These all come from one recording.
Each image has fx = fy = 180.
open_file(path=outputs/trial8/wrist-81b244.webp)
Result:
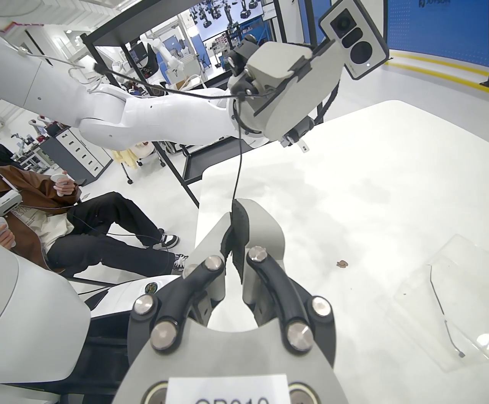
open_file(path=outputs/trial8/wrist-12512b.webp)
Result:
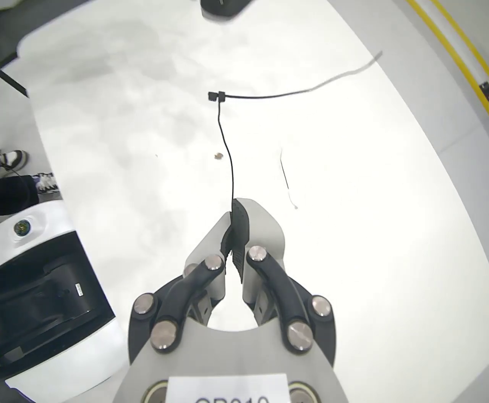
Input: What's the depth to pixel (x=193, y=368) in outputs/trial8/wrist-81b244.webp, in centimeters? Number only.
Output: 5.3
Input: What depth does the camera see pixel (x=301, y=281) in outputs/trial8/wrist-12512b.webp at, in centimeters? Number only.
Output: 27.2
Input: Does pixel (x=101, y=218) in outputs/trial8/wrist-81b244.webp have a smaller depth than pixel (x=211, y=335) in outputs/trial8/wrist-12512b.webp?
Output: No
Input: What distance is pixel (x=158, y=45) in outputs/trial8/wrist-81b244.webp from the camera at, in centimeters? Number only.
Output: 177.8
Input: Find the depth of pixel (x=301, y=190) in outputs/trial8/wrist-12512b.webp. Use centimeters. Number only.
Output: 29.3
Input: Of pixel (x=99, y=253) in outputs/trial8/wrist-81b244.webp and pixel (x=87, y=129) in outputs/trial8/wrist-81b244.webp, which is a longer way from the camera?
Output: pixel (x=99, y=253) in outputs/trial8/wrist-81b244.webp
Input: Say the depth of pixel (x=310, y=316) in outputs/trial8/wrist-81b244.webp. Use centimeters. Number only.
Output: 6.7
